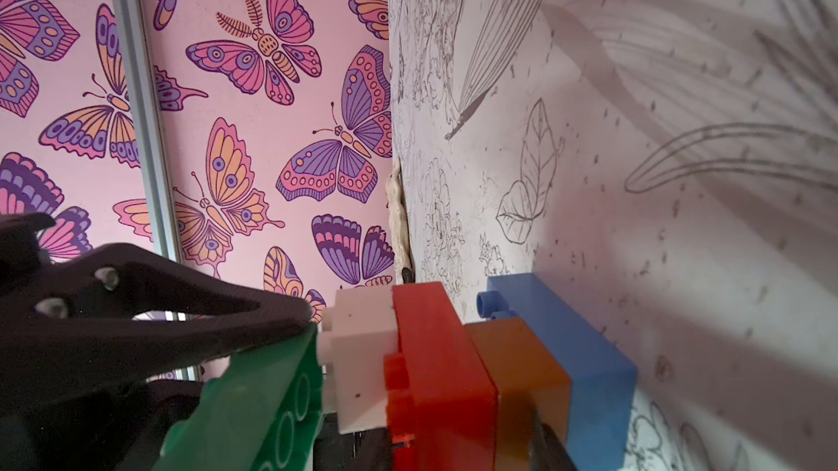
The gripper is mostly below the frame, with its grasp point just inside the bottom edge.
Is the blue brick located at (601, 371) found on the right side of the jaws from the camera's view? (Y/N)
Y
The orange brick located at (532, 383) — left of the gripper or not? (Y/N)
N
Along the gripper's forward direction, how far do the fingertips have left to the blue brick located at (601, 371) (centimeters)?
It's 1.2 centimeters.
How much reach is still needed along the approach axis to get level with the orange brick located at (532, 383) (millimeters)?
That'd be 7 millimeters.
